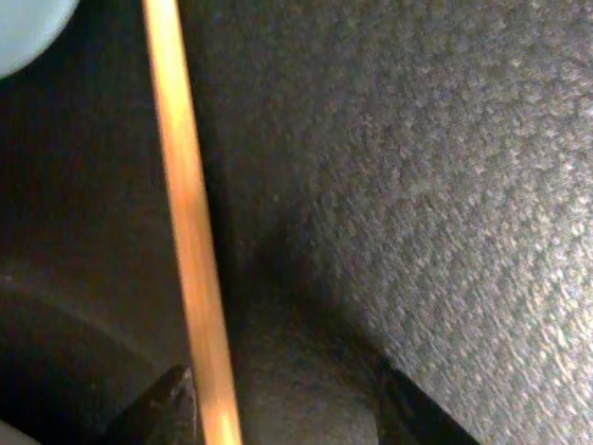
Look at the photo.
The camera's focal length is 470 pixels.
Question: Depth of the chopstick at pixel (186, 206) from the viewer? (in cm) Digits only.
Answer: 9.1

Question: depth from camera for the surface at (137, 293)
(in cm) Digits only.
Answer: 10.1

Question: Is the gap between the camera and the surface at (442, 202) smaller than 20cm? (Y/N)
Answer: Y.

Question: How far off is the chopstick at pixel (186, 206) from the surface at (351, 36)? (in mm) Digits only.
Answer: 44

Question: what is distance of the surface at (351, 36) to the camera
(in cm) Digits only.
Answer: 8.3

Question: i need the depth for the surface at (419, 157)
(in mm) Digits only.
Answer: 87

